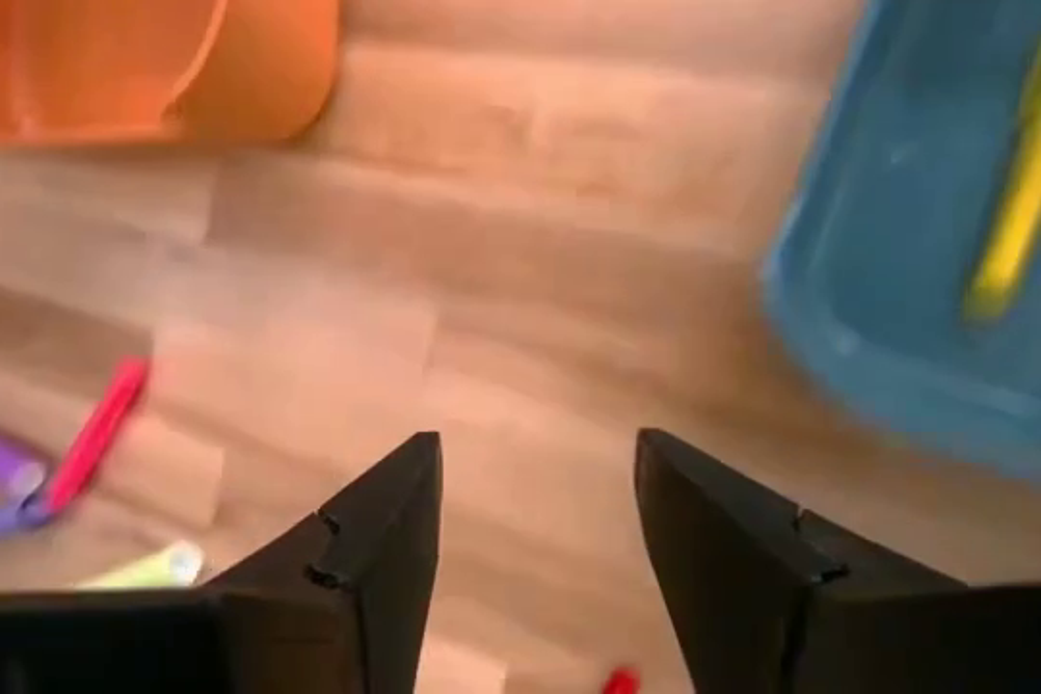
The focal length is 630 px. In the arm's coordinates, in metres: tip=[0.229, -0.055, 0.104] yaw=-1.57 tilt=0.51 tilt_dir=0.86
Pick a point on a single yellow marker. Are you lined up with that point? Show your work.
Single yellow marker: at (1028, 162)
Going straight down, the gripper lands at: (648, 390)
Offset right in the image ≈ 0.103 m
Offset up in the image ≈ 0.068 m
Image right, in the arm's axes = (cos(yaw), sin(yaw)) = (cos(-1.57), sin(-1.57)) = (0.001, -1.000)
Image up, in the arm's axes = (-sin(yaw), cos(yaw)) = (1.000, 0.001)
Move = offset right × image right + offset up × image up = 0.103 × (0.001, -1.000) + 0.068 × (1.000, 0.001) = (0.068, -0.103) m
Goal = tip + move = (0.229, -0.055) + (0.068, -0.103) = (0.297, -0.158) m
Distance to move = √(0.068² + (-0.103)²) = 0.123 m
Lined up (within 0.02 m)? 0.123 ≥ 0.02, so no
